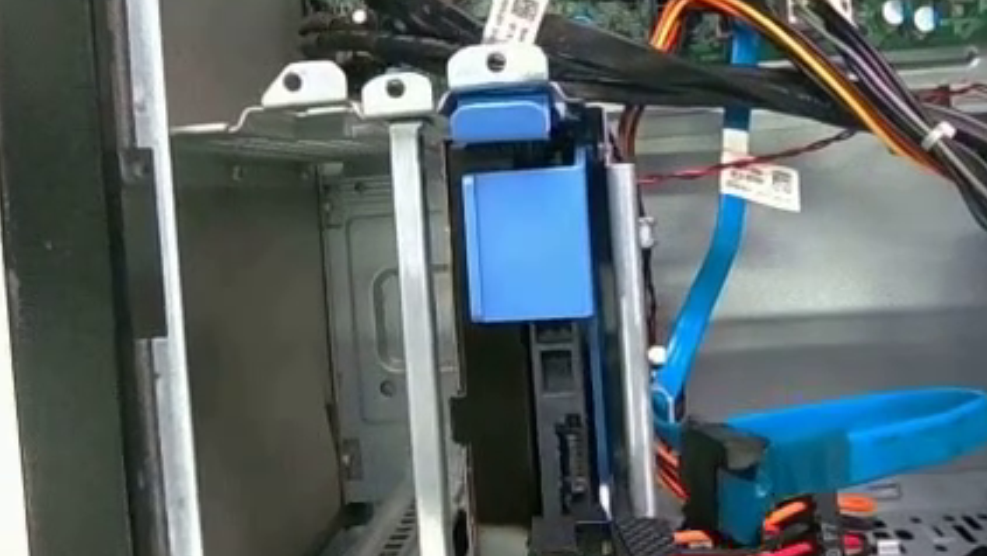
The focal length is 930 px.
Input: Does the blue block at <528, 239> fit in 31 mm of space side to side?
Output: Yep.
